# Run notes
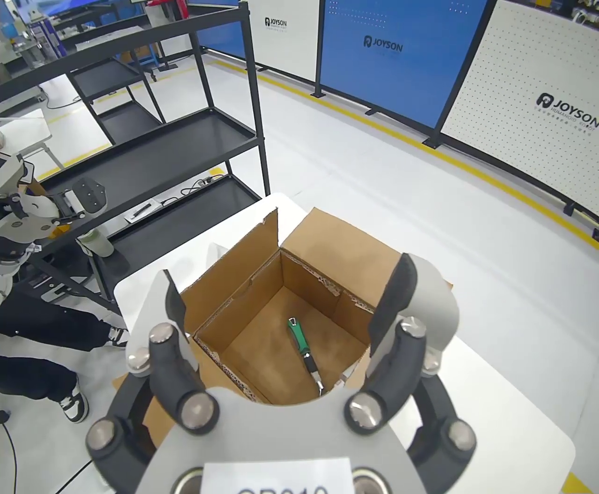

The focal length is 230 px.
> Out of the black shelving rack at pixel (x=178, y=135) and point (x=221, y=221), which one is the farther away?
point (x=221, y=221)
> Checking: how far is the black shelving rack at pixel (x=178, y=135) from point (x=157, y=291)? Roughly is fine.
around 97cm
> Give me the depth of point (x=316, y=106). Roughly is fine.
around 245cm
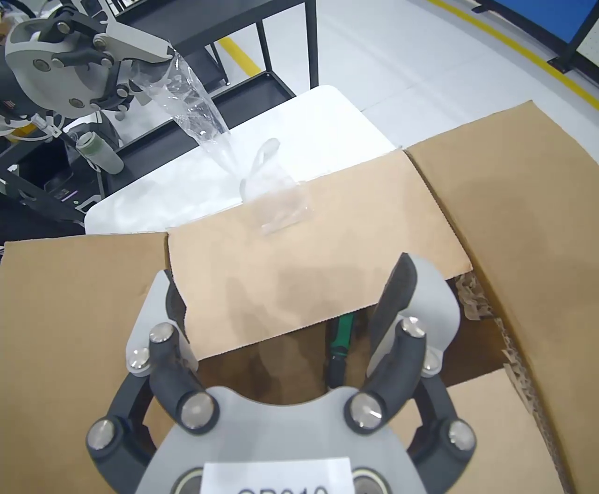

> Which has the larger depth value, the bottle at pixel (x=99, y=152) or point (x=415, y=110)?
point (x=415, y=110)
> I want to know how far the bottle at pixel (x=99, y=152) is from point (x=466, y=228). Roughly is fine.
around 97cm
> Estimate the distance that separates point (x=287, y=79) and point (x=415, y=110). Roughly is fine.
around 82cm
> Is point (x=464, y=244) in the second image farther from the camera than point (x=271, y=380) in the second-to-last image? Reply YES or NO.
NO
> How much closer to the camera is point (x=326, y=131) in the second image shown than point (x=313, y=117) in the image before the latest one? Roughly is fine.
188cm
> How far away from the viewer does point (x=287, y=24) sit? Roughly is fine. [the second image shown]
around 162cm
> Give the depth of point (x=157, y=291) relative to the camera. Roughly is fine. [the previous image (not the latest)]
around 10cm
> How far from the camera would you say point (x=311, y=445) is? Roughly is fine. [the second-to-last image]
around 6cm
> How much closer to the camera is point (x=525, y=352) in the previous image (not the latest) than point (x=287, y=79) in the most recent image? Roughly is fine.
38cm
